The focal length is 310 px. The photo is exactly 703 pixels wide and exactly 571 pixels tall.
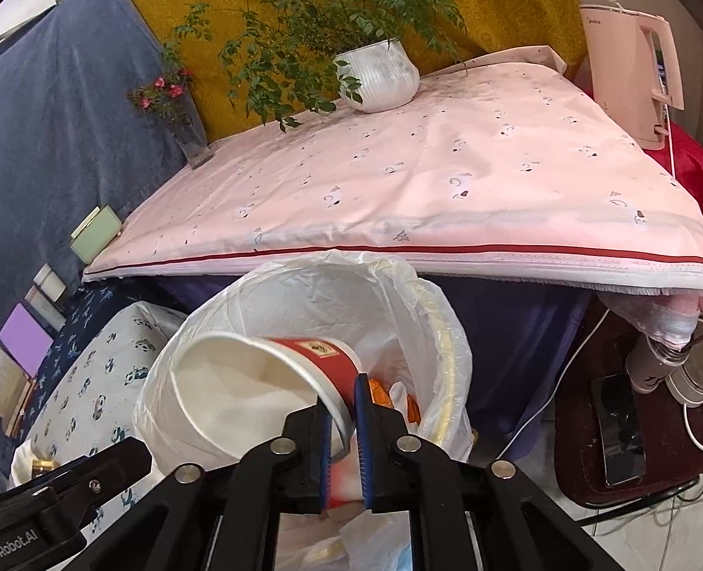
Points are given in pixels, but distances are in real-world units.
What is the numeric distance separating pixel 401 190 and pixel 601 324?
0.387 m

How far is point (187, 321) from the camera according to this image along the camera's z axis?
25.9cm

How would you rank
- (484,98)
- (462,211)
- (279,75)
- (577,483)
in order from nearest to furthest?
(462,211)
(577,483)
(484,98)
(279,75)

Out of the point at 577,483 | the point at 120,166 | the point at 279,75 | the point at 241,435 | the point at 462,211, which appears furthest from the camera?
the point at 120,166

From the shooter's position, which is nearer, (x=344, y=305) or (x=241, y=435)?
(x=241, y=435)

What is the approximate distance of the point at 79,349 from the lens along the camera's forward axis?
0.547 meters

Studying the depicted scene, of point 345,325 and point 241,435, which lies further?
point 345,325

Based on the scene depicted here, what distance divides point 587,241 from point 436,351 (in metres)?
0.123

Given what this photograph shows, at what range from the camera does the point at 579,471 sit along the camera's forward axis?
265mm

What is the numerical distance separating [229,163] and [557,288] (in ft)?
2.370

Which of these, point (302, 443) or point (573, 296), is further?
point (573, 296)

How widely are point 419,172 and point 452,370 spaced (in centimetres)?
19.3

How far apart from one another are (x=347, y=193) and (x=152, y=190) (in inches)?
43.46

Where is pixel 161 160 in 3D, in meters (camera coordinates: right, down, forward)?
(-0.756, -0.522, 0.993)

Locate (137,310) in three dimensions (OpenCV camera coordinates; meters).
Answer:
(-0.358, 0.035, 0.424)

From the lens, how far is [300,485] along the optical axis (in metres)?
0.063

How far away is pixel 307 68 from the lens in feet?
1.560

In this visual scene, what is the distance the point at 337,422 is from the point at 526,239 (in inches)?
6.30

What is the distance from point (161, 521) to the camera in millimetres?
45

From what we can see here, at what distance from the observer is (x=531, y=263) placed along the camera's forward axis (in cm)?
17.3

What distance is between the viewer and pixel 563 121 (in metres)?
0.285

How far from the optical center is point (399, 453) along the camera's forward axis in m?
0.071

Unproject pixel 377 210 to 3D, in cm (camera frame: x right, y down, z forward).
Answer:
(2.2, -6.1, 24.5)
